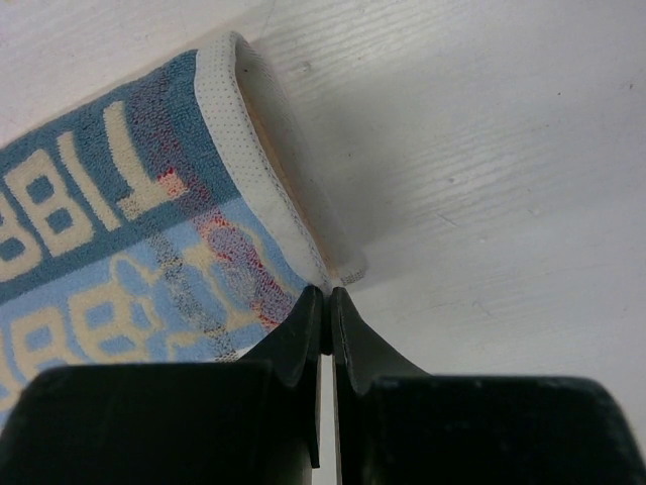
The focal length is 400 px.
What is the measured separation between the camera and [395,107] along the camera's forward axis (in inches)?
6.37

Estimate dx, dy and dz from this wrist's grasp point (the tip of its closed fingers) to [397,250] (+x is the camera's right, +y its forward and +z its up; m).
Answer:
(0.032, 0.037, 0.017)

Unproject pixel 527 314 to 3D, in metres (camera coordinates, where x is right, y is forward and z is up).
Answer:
(0.096, 0.192, -0.032)

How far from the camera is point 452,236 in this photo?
0.18m

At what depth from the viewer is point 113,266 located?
0.17 meters

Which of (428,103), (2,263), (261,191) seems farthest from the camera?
(2,263)

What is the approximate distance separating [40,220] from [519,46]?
8.26 inches

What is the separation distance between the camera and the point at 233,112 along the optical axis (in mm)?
134

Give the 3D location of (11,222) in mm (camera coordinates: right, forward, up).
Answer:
(-143, 175, 12)

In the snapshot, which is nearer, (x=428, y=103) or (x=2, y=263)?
(x=428, y=103)

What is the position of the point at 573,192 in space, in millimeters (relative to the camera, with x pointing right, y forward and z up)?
(103, 167, 24)

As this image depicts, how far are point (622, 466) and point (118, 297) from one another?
187 millimetres

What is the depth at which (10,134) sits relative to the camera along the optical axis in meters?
0.18

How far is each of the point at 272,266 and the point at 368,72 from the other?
0.09 metres

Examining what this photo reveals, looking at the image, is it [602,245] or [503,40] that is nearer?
[503,40]

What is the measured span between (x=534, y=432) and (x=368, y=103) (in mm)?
151

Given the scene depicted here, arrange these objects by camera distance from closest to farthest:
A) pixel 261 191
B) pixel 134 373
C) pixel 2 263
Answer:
1. pixel 134 373
2. pixel 261 191
3. pixel 2 263

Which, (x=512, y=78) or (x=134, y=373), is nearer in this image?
(x=134, y=373)

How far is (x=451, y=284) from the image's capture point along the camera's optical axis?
19.0 centimetres

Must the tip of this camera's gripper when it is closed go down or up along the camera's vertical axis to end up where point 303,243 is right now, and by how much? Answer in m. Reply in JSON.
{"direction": "up", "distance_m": 0.020}

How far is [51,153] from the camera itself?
0.528 ft

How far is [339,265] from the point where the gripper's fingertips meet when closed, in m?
0.04

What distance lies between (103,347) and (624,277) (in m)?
0.24

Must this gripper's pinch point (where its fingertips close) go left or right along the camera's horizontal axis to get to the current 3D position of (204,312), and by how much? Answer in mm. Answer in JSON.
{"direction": "left", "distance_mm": 53}

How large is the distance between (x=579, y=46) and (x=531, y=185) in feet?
0.18

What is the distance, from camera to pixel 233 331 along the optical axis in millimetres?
172

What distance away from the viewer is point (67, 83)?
0.563ft
